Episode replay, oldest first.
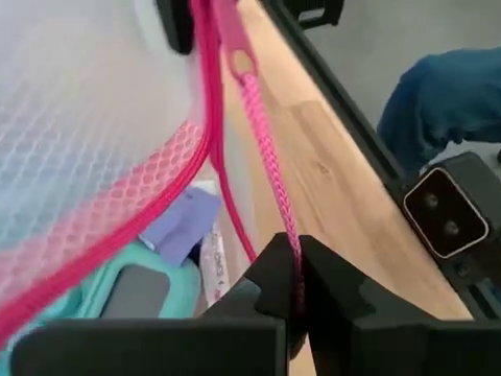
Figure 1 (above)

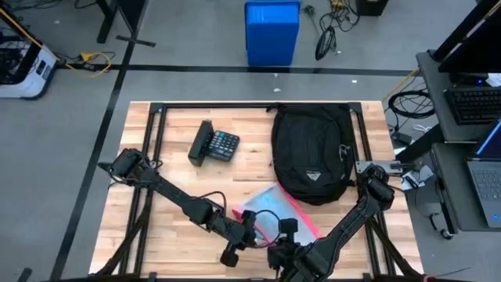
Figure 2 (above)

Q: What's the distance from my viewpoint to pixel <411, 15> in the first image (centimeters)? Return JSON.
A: {"estimate_cm": 159.4}
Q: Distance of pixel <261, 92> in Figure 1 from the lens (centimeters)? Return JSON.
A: {"estimate_cm": 24.0}
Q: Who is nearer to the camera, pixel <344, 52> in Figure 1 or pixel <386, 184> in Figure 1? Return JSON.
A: {"estimate": "pixel <386, 184> in Figure 1"}
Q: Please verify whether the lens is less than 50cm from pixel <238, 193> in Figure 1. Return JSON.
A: {"estimate": true}
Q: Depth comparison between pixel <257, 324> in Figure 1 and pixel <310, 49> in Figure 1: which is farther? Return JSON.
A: {"estimate": "pixel <310, 49> in Figure 1"}
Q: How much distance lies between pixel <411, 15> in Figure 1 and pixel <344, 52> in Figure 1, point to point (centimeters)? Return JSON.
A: {"estimate_cm": 47.4}
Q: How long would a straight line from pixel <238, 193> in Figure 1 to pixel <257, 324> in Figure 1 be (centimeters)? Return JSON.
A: {"estimate_cm": 16.9}
